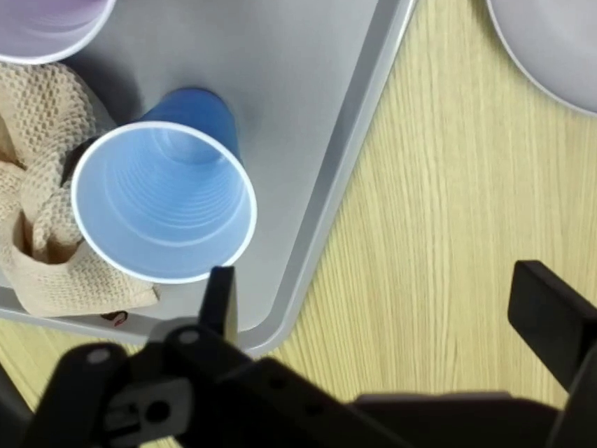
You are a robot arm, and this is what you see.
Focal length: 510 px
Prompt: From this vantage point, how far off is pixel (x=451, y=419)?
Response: Roughly 3.5 in

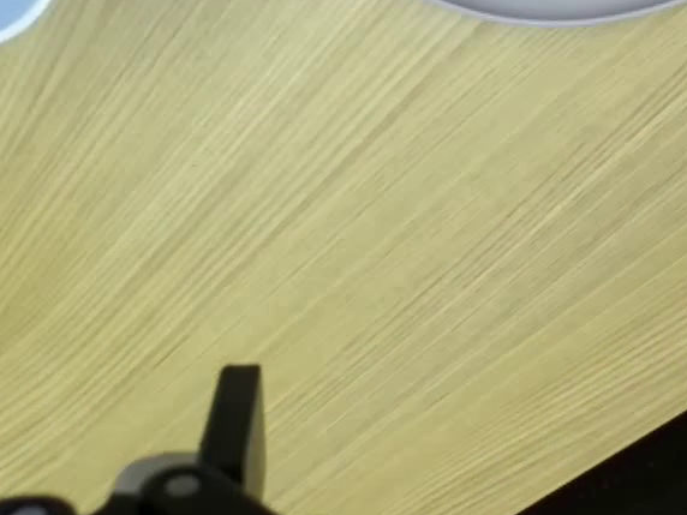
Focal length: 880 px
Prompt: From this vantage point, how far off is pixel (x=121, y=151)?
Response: Roughly 17.2 in

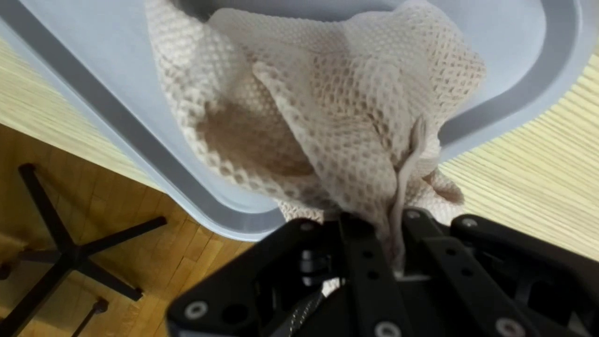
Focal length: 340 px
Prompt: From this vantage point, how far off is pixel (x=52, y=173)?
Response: Roughly 50.1 in

